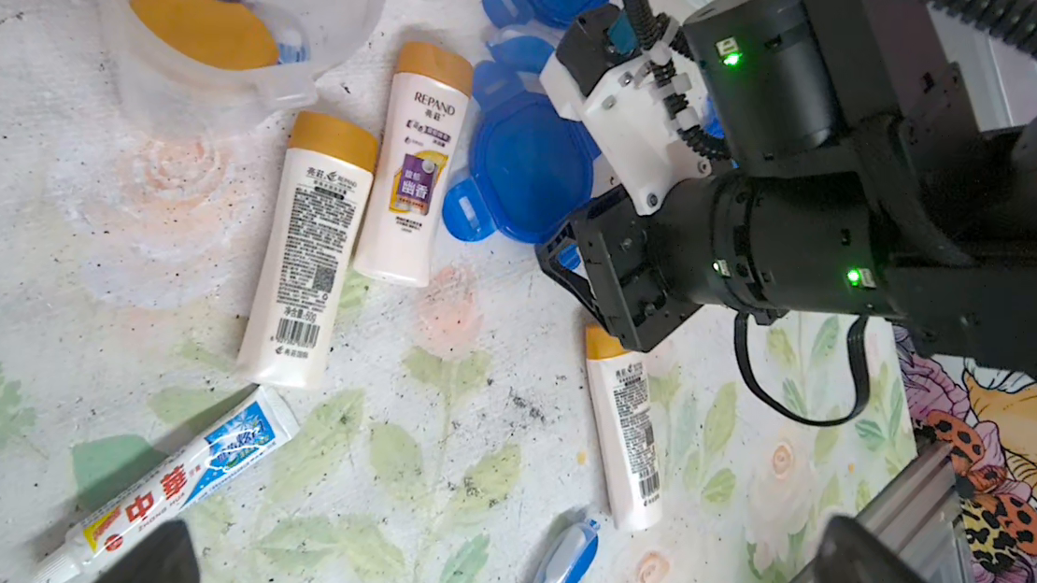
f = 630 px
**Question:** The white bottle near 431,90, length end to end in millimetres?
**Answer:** I make the white bottle near 431,90 about 120 mm.

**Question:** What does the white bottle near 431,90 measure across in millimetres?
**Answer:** Close to 35 mm.

